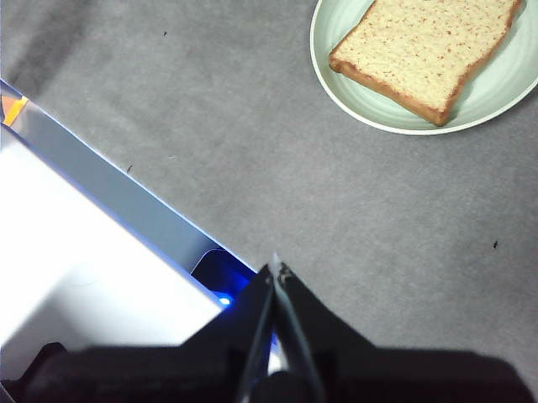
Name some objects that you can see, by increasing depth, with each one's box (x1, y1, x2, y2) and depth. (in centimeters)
green plate: [310, 0, 538, 135], 31.2 cm
bread slice: [329, 0, 521, 126], 31.7 cm

